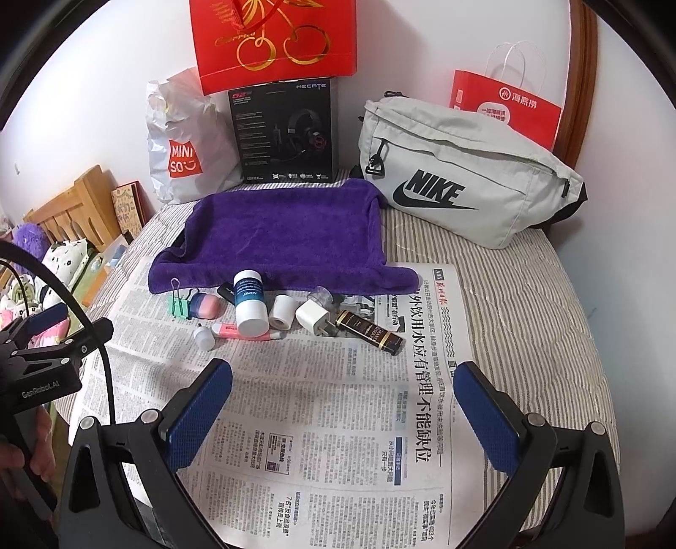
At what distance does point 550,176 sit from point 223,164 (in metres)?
0.624

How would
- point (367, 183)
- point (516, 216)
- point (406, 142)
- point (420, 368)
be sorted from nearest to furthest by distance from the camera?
point (420, 368)
point (516, 216)
point (406, 142)
point (367, 183)

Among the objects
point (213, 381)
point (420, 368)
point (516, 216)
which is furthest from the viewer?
point (516, 216)

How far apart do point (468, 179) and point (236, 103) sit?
1.509 ft

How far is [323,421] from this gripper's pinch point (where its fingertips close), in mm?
135

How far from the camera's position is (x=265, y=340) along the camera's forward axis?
28.9cm

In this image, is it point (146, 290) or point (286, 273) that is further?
point (146, 290)

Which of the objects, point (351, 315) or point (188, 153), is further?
point (188, 153)

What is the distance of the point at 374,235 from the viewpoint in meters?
0.360

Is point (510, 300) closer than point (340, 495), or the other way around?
point (340, 495)

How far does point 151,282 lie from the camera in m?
0.333

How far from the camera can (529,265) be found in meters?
0.372

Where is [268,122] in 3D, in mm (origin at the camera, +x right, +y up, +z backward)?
(-151, 332, -433)

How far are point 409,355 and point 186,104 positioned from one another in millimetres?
563

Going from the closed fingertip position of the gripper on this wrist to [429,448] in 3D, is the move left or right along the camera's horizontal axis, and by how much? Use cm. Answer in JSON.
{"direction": "right", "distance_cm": 8.1}

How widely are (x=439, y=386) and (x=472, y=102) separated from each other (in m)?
0.479

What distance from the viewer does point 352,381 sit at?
0.254m

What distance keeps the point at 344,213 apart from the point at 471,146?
0.247 metres

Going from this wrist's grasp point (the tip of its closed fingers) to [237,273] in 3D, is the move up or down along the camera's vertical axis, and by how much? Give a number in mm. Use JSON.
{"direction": "up", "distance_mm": 54}

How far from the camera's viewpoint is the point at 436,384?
0.245m

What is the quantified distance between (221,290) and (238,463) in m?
0.224

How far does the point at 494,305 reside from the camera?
0.318m

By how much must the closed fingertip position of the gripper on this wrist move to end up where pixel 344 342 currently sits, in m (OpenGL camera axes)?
(0.001, -0.025, -0.160)

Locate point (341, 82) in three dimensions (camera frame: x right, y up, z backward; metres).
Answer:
(-0.005, 0.438, -0.431)

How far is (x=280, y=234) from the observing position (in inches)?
16.20

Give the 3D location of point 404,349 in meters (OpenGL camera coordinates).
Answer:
(0.068, -0.070, -0.281)

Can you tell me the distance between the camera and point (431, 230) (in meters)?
0.425
